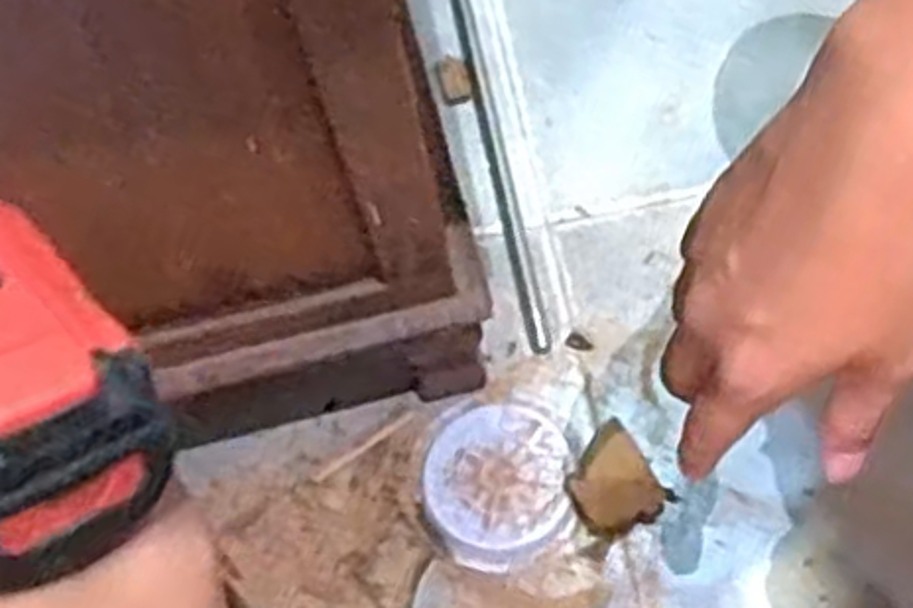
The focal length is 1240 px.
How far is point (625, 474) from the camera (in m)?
0.72
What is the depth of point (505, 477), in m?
0.73
